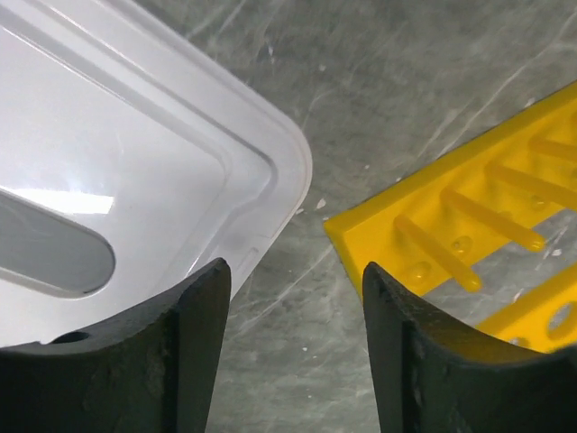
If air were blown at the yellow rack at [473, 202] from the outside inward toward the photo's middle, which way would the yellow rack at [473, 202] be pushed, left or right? Left.
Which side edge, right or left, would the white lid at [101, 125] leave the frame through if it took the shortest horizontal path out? Left.
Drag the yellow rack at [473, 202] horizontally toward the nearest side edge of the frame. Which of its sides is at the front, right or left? Right.
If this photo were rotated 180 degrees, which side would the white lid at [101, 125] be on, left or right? Right.
